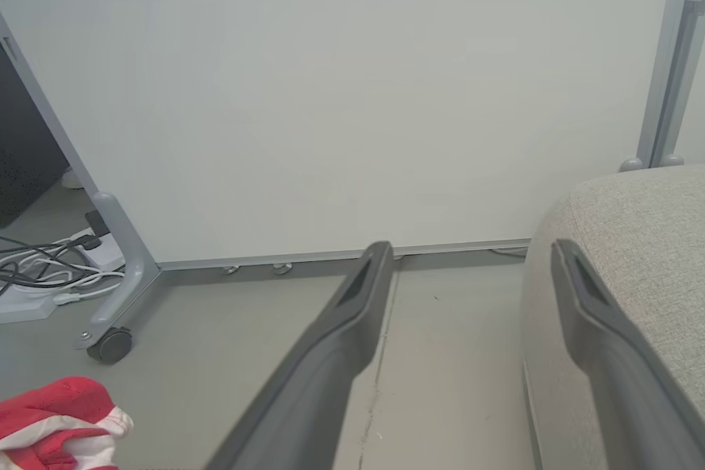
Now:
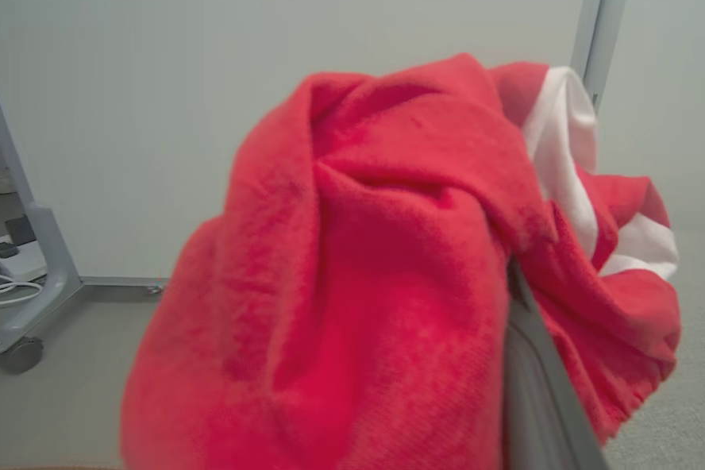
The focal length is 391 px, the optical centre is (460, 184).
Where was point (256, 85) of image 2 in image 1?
[297, 39]
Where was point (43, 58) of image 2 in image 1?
[72, 38]
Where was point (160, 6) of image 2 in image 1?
out of view
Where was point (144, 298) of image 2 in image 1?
[222, 278]
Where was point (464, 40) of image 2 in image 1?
out of view
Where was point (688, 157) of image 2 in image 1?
out of view
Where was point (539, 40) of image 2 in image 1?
out of view
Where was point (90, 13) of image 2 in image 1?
out of view
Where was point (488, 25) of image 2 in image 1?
out of view
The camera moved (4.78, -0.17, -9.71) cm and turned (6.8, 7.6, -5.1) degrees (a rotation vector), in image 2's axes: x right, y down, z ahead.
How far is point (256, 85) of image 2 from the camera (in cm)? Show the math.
Same point in image 1: (297, 39)
Lens distortion: small
Corrected for the turn = (297, 39) rotated by (-6.8, -7.6, 5.1) degrees = (252, 66)
Disparity in y = 66 - 85 = -19 px
Pixels from centre = 66 - 184 = -118 px
Depth = (focal length · move down - pixels from centre · move ahead) / disparity = (391 · (-0.17) - (-118) · (-9.71)) / (-19) = (-66.47 - 1145.78) / (-19) = -1212.25 / (-19) = 63.8 cm
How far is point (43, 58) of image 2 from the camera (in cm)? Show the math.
Same point in image 1: (72, 38)
Lens distortion: too large to triangulate
Estimated depth ≈ 57.5 cm
